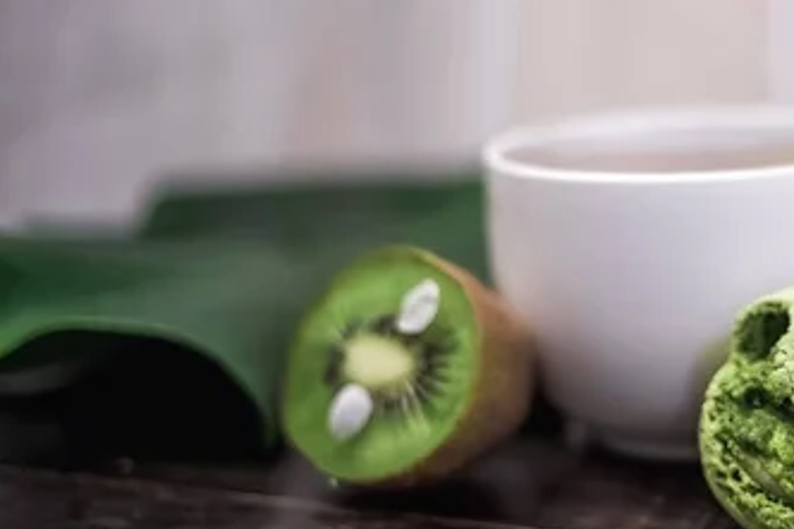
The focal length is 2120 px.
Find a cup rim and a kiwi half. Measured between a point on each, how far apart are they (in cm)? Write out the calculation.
Cup rim: at (680, 120), depth ≈ 47.9 cm
Kiwi half: at (405, 372), depth ≈ 41.8 cm
Offset across the image ≈ 7.5 cm
Depth offset = 47.9 − 41.8 = 6.1 cm
Distance = √(offset across the image² + depth offset²) = √(7.5² + 6.1²) = 9.7 cm
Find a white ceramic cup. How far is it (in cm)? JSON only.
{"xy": [675, 245], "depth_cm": 41.0}
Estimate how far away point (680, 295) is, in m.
0.413
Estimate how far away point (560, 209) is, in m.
0.416
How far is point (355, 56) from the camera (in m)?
0.713
